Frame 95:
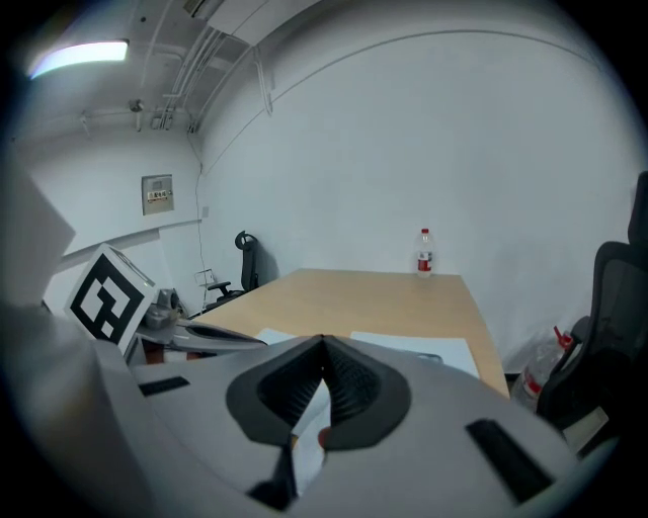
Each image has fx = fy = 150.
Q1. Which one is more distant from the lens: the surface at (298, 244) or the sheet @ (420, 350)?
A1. surface at (298, 244)

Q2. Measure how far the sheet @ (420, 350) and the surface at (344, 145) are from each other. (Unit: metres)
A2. 0.951

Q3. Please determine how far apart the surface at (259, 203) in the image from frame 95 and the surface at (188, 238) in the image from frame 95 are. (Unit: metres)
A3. 1.531

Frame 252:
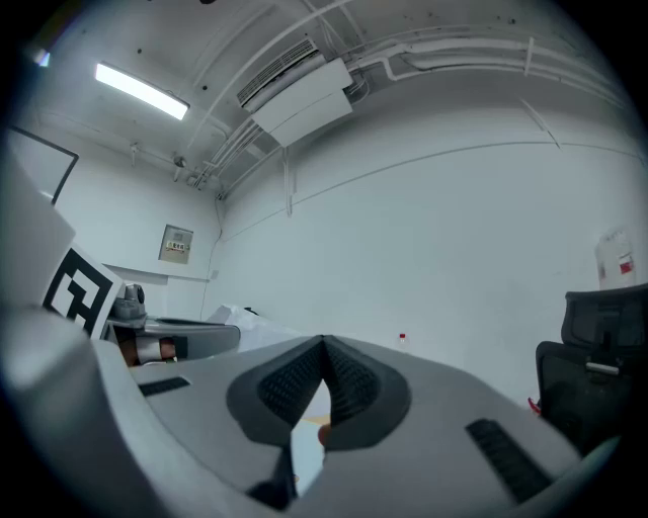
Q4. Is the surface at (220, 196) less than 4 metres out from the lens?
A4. Yes.

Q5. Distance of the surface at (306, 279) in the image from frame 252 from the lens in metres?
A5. 1.225

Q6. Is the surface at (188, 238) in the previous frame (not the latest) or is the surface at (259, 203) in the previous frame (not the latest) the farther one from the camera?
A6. surface at (188, 238) in the previous frame (not the latest)

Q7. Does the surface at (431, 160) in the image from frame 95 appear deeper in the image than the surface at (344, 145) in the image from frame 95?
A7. No.

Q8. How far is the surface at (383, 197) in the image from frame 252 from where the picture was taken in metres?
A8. 1.021

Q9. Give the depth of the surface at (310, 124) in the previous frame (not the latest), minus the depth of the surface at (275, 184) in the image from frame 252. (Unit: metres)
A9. -0.958

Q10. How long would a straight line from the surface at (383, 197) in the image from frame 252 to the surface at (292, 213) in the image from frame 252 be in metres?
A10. 0.872

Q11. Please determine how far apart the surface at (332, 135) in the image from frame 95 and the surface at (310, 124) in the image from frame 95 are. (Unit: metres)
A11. 0.191

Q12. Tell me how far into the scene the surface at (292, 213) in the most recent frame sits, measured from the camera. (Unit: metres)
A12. 1.463

